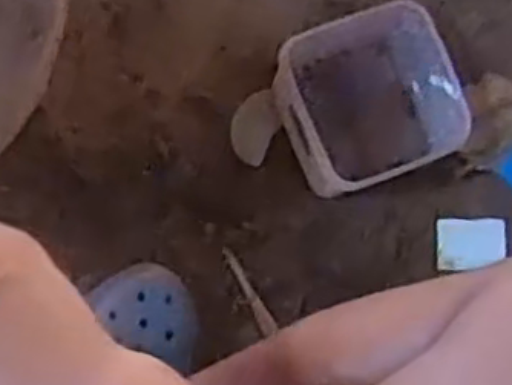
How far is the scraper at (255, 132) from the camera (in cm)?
80.7
